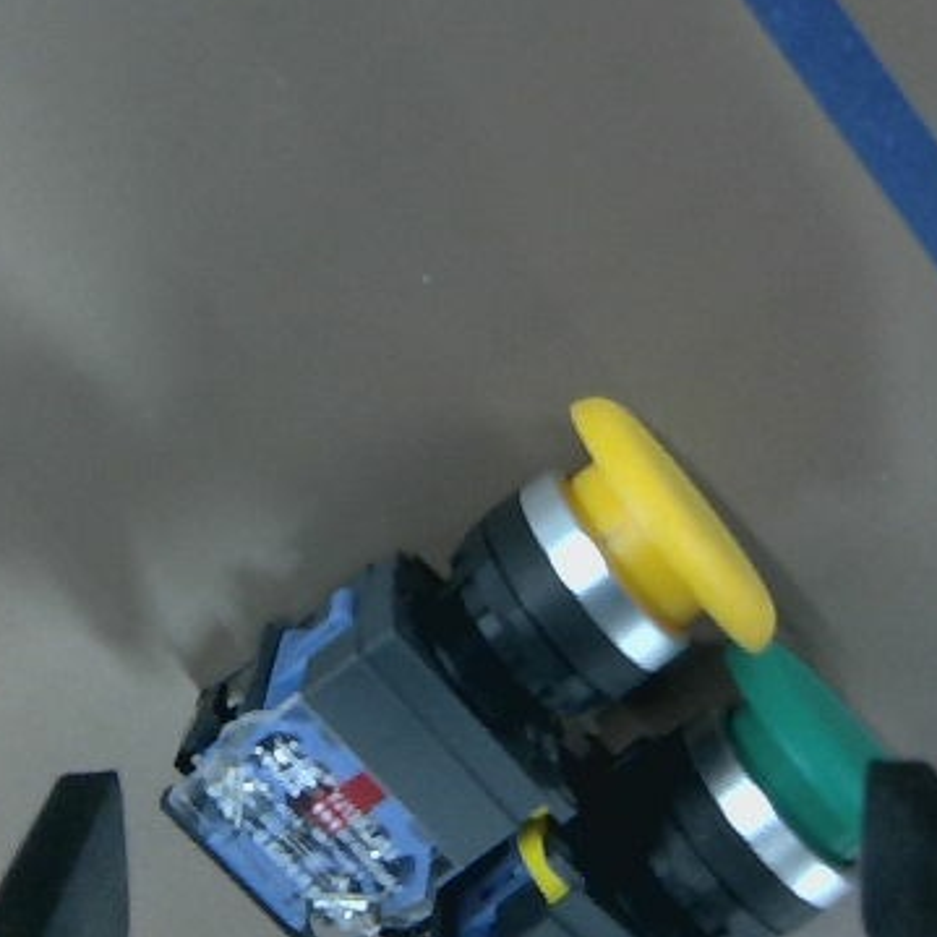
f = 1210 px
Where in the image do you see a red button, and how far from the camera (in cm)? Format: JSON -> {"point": null, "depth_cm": null}
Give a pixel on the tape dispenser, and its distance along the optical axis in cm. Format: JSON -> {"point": null, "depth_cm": null}
